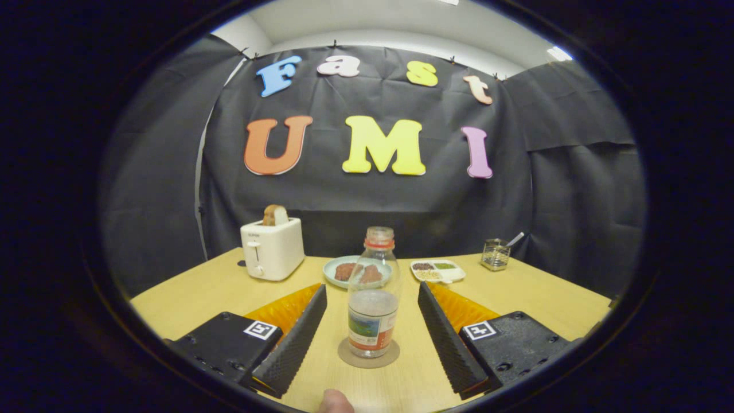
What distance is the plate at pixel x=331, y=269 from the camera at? 53.8 cm
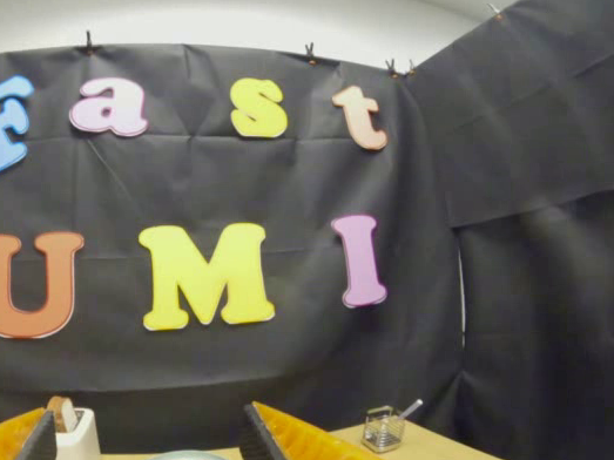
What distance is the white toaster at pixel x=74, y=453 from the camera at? 47.2 cm
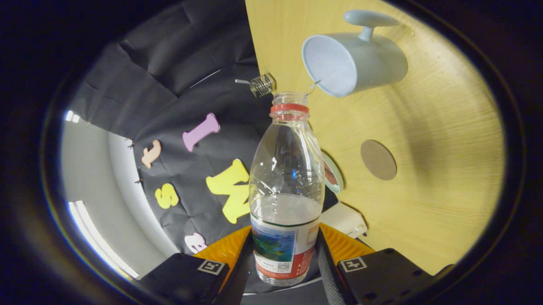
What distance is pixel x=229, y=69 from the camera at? 88.9 cm
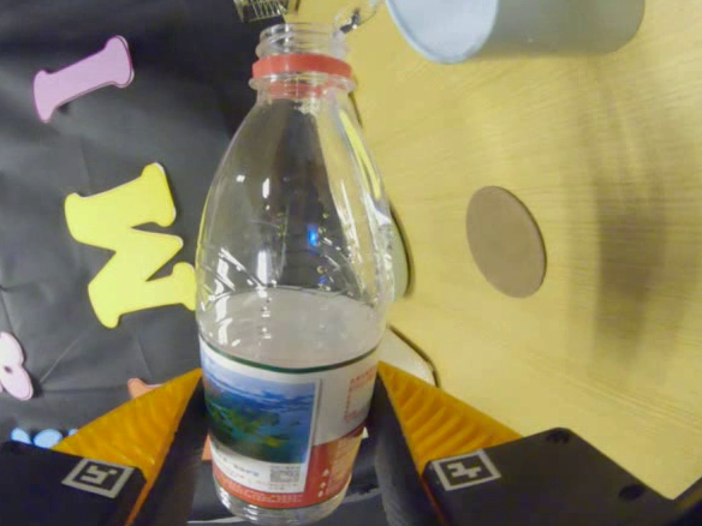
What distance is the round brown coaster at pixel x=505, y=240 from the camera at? 40.5 cm
